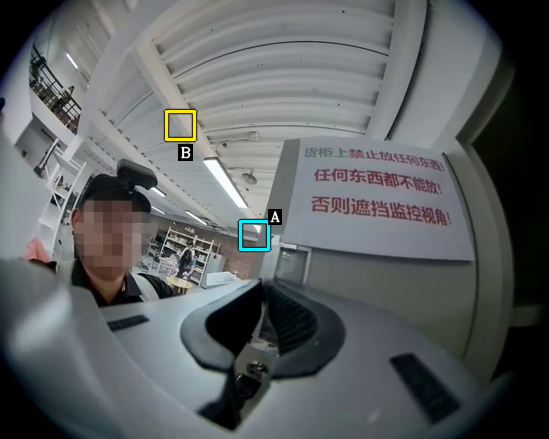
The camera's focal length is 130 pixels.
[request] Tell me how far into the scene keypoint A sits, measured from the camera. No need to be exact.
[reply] Depth: 4.7 meters.
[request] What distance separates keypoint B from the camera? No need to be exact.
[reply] About 1.1 meters.
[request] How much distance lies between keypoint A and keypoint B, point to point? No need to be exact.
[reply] The distance is about 4.0 meters.
